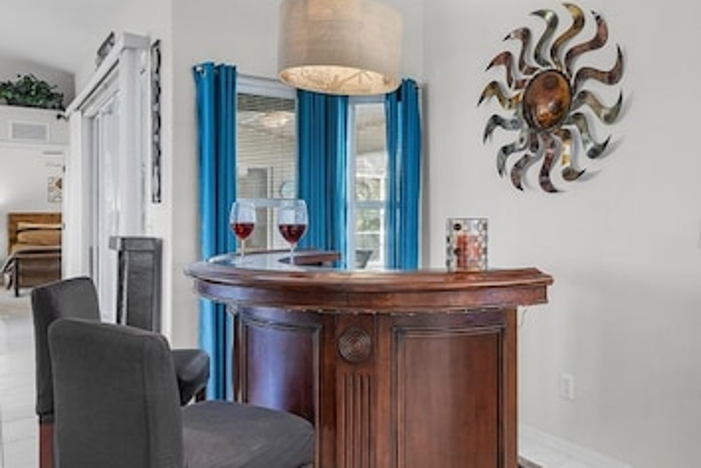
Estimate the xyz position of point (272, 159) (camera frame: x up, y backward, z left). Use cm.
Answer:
(48, -415, 48)

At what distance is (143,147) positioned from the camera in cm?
428

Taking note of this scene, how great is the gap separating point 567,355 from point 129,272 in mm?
2533

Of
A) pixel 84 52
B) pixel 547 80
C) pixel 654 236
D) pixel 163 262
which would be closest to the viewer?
pixel 654 236

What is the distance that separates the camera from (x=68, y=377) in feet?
5.29

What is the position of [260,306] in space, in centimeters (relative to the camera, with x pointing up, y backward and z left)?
(-21, -195, 25)

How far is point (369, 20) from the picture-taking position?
7.64 ft

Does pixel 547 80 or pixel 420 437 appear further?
pixel 547 80

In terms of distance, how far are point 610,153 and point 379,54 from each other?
1.35 m

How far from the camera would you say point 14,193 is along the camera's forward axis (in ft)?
38.1

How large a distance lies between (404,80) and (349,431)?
2858 mm

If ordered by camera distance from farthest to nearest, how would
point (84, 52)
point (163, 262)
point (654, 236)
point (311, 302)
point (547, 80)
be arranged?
point (84, 52), point (163, 262), point (547, 80), point (654, 236), point (311, 302)

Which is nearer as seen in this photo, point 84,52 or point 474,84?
point 474,84

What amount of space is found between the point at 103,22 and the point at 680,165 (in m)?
5.05

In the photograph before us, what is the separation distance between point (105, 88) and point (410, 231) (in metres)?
2.73

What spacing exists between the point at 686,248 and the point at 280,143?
2.54 meters

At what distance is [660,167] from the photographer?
108 inches

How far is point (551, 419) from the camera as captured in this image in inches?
134

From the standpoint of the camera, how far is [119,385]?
1.50m

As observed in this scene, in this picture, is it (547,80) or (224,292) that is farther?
(547,80)

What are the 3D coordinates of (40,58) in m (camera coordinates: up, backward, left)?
(2.03, -7.84, 3.50)

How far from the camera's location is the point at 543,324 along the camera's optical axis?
11.3 ft

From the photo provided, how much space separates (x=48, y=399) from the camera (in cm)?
234
